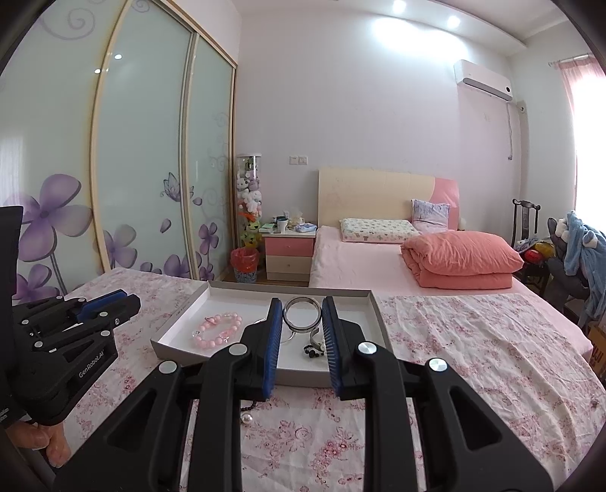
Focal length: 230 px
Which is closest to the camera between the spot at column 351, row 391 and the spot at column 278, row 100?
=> the spot at column 351, row 391
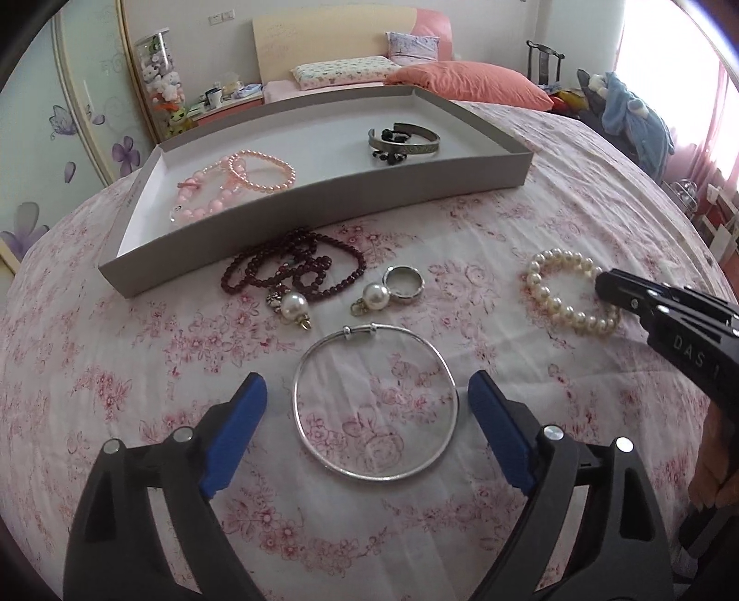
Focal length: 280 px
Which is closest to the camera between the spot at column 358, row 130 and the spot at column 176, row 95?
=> the spot at column 358, row 130
